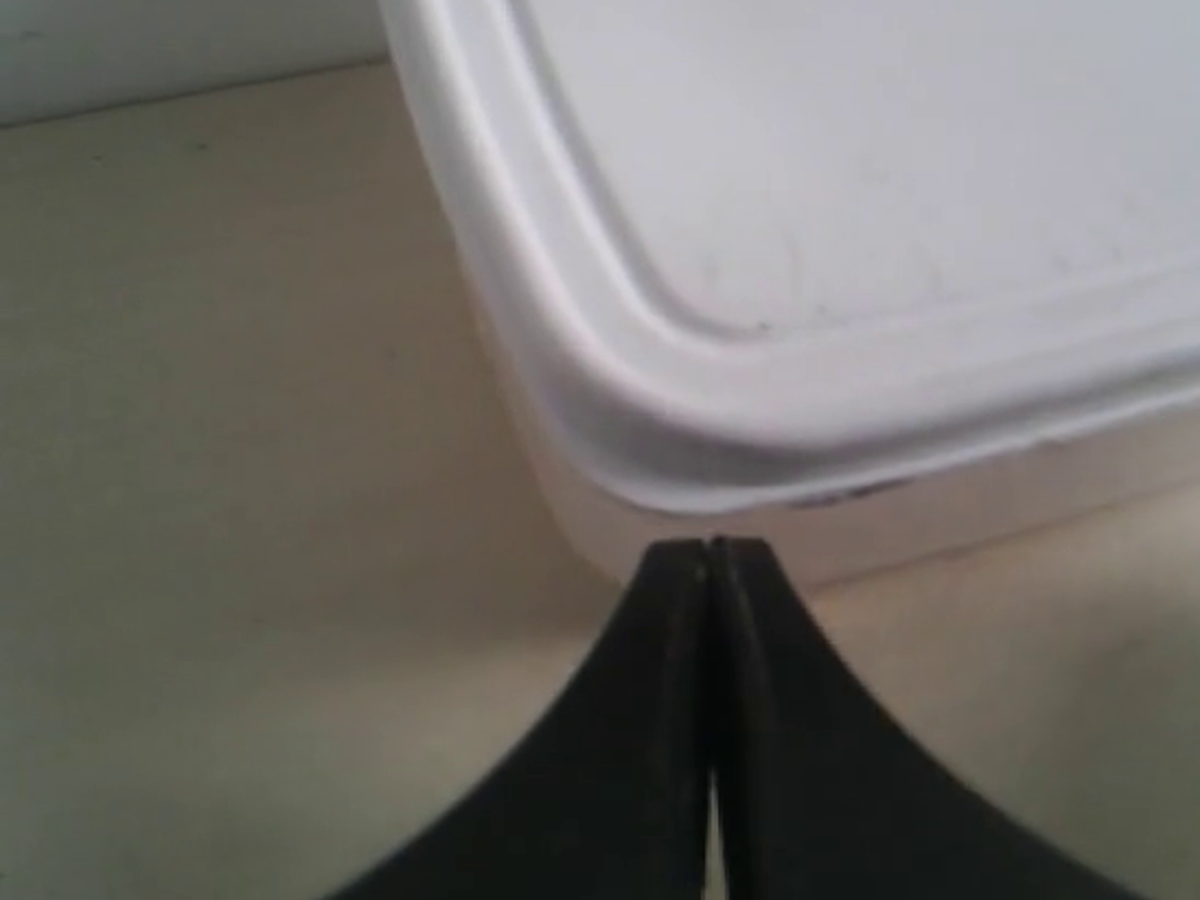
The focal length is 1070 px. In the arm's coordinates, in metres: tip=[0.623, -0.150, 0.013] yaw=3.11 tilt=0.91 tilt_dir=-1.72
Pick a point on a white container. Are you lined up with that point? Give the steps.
White container: at (920, 185)
Going straight down, the gripper lands at: (664, 700)
Error right in the picture ≈ 0.022 m
Error up in the picture ≈ 0.046 m
Picture right, in the arm's axes = (cos(yaw), sin(yaw)) = (cos(3.11), sin(3.11)) = (-1.000, 0.032)
Picture up, in the arm's axes = (-sin(yaw), cos(yaw)) = (-0.032, -1.000)
Move = error right · picture right + error up · picture up = 0.022 · (-1.000, 0.032) + 0.046 · (-0.032, -1.000) = (-0.023, -0.045) m
New position = tip + move = (0.623, -0.150) + (-0.023, -0.045) = (0.600, -0.195) m
Length of the move = √((-0.023)² + (-0.045)²) = 0.051 m
Lined up (within 0.02 m)? 0.051 ≥ 0.02, so no
